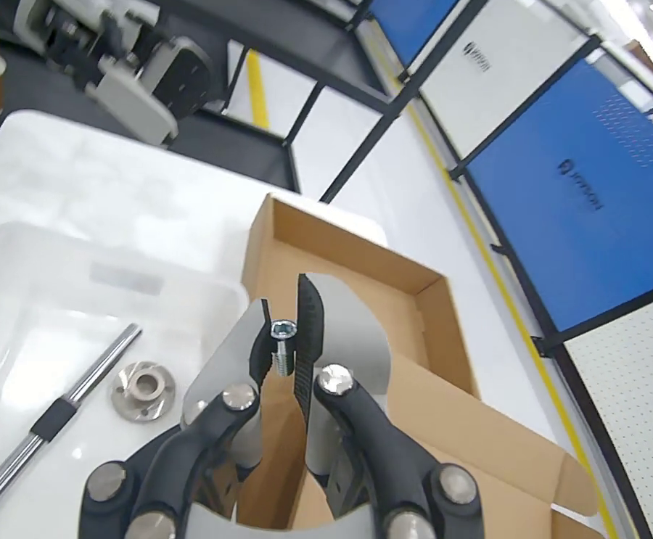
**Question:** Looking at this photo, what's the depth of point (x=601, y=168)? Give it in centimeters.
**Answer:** I'd say 201.1 cm.

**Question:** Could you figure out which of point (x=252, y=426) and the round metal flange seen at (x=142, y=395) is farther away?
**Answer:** The round metal flange seen at (x=142, y=395) sits farther back.

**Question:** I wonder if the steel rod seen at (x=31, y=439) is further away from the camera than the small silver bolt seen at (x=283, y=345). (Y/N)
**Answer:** Y

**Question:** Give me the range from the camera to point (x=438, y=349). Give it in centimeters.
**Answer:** Its depth is about 51.2 cm.

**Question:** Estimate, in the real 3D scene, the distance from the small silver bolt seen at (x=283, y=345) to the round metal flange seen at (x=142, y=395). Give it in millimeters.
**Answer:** The distance is about 236 mm.

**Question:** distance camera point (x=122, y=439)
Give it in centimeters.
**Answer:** About 27.2 cm from the camera.

